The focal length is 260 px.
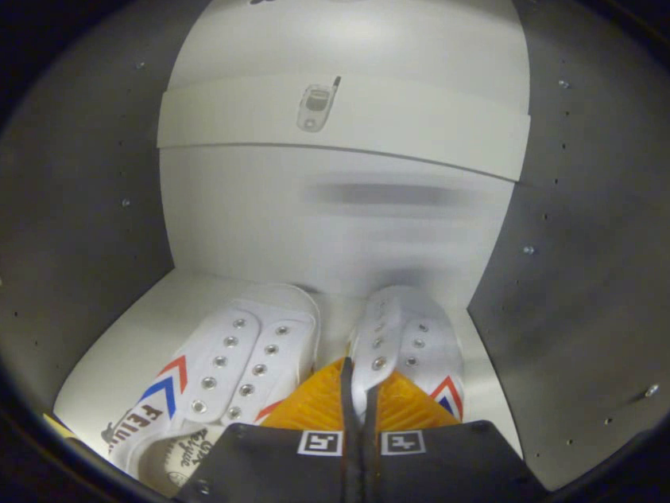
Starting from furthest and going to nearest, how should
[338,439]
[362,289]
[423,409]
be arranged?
[362,289] > [423,409] > [338,439]

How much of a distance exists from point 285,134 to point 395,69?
0.112 metres

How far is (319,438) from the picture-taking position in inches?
2.46

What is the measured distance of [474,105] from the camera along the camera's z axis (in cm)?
16.0

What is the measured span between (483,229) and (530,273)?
0.073 m

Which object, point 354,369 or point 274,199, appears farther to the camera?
point 274,199

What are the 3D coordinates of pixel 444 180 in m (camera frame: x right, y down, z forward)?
(0.090, -0.070, 0.197)

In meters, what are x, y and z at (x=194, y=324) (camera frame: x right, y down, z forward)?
(-0.129, 0.073, 0.203)

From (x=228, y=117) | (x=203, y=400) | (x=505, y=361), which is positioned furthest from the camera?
(x=228, y=117)

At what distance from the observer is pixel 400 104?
0.172 metres

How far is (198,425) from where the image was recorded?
0.095 meters

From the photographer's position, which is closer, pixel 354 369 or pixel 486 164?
pixel 354 369

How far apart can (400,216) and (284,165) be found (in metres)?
0.112

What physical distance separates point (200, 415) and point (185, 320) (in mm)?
128

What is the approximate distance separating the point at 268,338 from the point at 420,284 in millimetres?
161

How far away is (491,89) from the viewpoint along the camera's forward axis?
14.9 cm

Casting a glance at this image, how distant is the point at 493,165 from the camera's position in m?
0.182

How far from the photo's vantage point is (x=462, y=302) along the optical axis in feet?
0.823

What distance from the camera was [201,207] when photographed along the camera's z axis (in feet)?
0.783

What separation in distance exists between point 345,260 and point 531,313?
0.171 metres

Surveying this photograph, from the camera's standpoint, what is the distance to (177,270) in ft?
0.908

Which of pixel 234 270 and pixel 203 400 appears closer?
pixel 203 400

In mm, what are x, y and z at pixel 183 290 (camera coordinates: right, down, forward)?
(-164, 46, 244)
